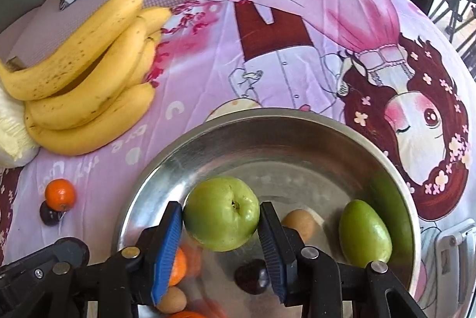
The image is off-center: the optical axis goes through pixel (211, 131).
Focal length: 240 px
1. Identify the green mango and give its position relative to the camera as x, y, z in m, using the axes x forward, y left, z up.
(0.130, -0.099, -0.060)
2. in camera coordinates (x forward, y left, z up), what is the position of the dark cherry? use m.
(0.149, -0.024, -0.094)
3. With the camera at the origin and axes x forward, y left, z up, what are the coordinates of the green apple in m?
(0.106, -0.002, -0.031)
